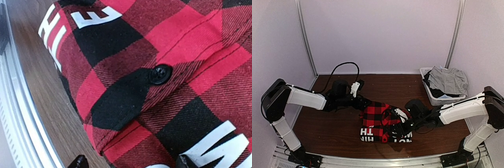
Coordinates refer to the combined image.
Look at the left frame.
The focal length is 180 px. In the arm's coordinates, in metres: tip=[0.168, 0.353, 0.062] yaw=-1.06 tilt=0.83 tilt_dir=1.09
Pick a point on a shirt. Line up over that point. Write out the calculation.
Shirt: pixel (184, 39)
Spot straight below the gripper: (132, 165)
Gap right in the image ≈ 0.034 m
Gap up in the image ≈ 0.069 m
Image right, in the arm's axes = (cos(yaw), sin(yaw)) = (cos(-1.06), sin(-1.06)) = (0.489, -0.872)
Image up, in the arm's axes = (-sin(yaw), cos(yaw)) = (0.872, 0.489)
Move = gap right · image right + gap up · image up = 0.034 · (0.489, -0.872) + 0.069 · (0.872, 0.489) = (0.077, 0.004) m
Goal = tip + move = (0.168, 0.353) + (0.077, 0.004) = (0.245, 0.357) m
Distance to move = √(0.077² + 0.004²) = 0.077 m
Lined up before the move (within 0.02 m)? 0.077 ≥ 0.02, so no
